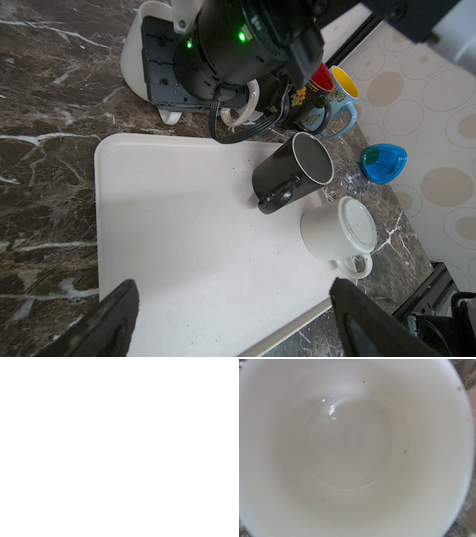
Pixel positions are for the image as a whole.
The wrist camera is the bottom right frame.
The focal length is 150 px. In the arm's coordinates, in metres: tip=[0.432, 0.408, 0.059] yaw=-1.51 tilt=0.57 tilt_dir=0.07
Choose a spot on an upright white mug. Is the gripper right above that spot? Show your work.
Upright white mug: pixel (346, 442)
Where the gripper would land: (362, 510)
Error right in the image: about -0.011 m
Error up in the image: about 0.054 m
Image right, in the arm's axes = (cos(yaw), sin(yaw)) = (cos(-1.51), sin(-1.51)) = (0.061, -0.998)
Image up, in the arm's axes = (-sin(yaw), cos(yaw)) = (0.998, 0.061)
Move = error right * image right + error up * image up = -0.011 * (0.061, -0.998) + 0.054 * (0.998, 0.061) = (0.053, 0.014) m
Goal = tip + move = (0.432, 0.408) + (0.053, 0.014) = (0.485, 0.422) m
Length of the move = sqrt(0.053^2 + 0.014^2) = 0.055 m
Lined up (within 0.02 m)? 0.055 >= 0.02, so no
